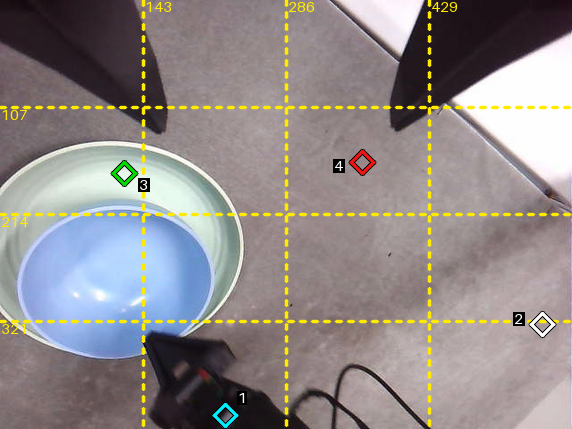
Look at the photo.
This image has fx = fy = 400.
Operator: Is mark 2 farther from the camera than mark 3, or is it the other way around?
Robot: mark 2
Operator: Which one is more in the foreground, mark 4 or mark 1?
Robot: mark 1
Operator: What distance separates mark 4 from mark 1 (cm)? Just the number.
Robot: 24.4
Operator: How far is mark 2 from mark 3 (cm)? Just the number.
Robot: 60.6
